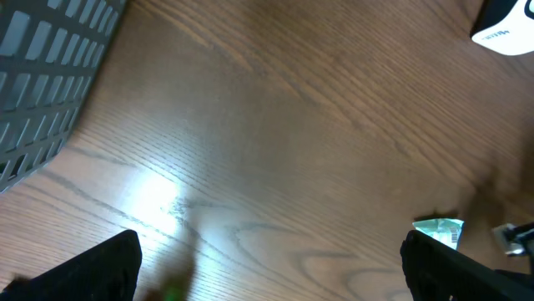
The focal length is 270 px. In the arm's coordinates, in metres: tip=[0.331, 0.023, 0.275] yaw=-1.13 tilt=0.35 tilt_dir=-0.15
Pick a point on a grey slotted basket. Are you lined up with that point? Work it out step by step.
Grey slotted basket: pixel (56, 32)
Going straight down, the gripper lands at: (226, 140)
Error right in the picture ~ -0.126 m
Error up in the picture ~ 0.099 m
Picture right, in the arm's axes = (cos(yaw), sin(yaw)) = (cos(-1.13), sin(-1.13)) = (0.427, -0.904)
Picture up, in the arm's axes = (-sin(yaw), cos(yaw)) = (0.904, 0.427)
Move = error right * picture right + error up * picture up = -0.126 * (0.427, -0.904) + 0.099 * (0.904, 0.427) = (0.036, 0.156) m
New position = tip + move = (0.331, 0.023) + (0.036, 0.156) = (0.367, 0.179) m
Distance to move = sqrt(0.036**2 + 0.156**2) = 0.160 m
Lined up (within 0.02 m)? 0.160 >= 0.02, so no
